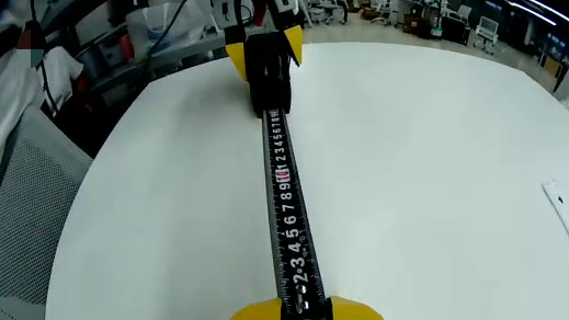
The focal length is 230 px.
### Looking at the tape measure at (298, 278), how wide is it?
Approximately 25 mm.

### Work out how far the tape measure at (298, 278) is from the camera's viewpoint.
Approximately 123 mm.

